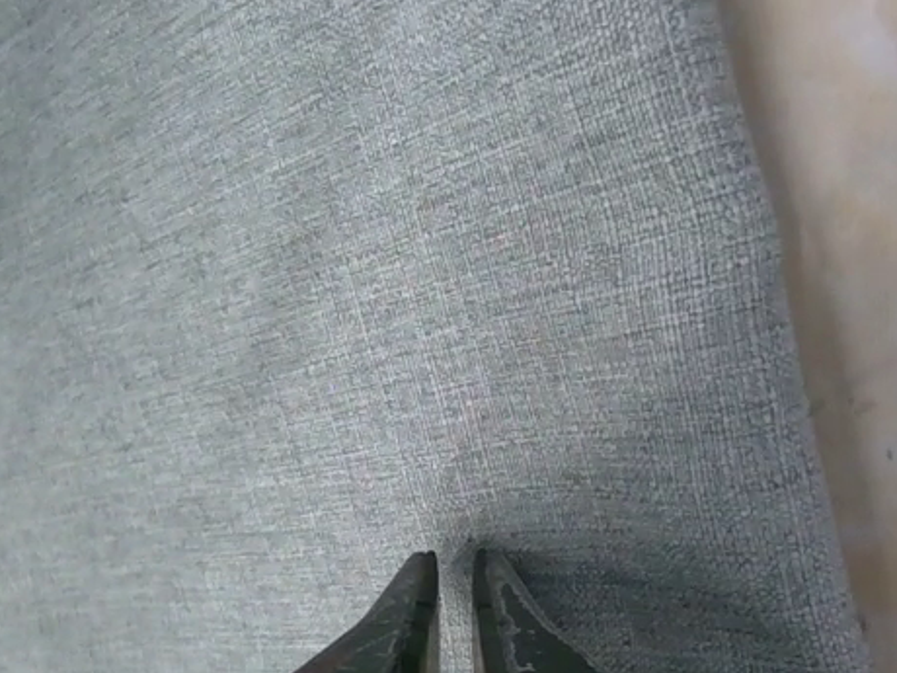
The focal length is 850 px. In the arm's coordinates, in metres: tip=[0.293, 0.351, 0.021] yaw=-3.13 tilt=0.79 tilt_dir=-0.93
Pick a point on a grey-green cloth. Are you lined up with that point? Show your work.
Grey-green cloth: pixel (344, 318)
Going straight down, the gripper lands at: (463, 565)
Gap right in the image ≈ -0.025 m
Gap up in the image ≈ 0.042 m
Image right, in the arm's axes = (cos(yaw), sin(yaw)) = (cos(-3.13), sin(-3.13)) = (-1.000, -0.012)
Image up, in the arm's axes = (-sin(yaw), cos(yaw)) = (0.012, -1.000)
Move = gap right × image right + gap up × image up = -0.025 × (-1.000, -0.012) + 0.042 × (0.012, -1.000) = (0.026, -0.042) m
Goal = tip + move = (0.293, 0.351) + (0.026, -0.042) = (0.319, 0.309) m
Length of the move = √(0.026² + (-0.042)²) = 0.049 m
Lined up (within 0.02 m)? 0.049 ≥ 0.02, so no
